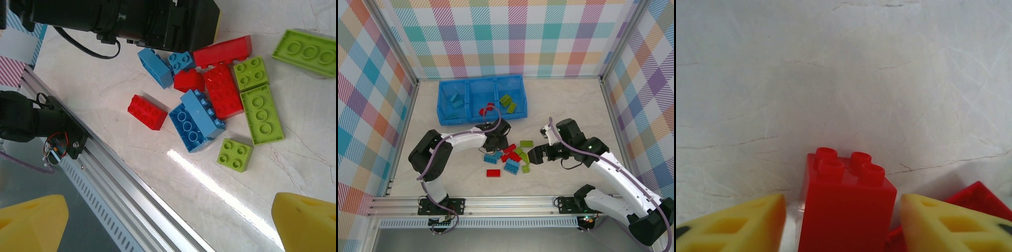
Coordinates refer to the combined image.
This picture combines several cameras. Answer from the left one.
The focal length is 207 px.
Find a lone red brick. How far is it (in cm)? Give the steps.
Pixel: (149, 111)
Opposite edges: (141, 121), (152, 103)
Apparent size = sqrt((152 - 141)**2 + (121 - 103)**2) = 21 px
Real size ~ 3.2 cm
Distance = focal length * real size / apparent size = 207 * 3.2 / 21 = 31.5 cm
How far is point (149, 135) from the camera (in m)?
0.337
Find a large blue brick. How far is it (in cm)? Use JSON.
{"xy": [196, 122], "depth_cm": 25.4}
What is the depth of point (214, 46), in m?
0.250
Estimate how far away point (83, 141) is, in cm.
42.8
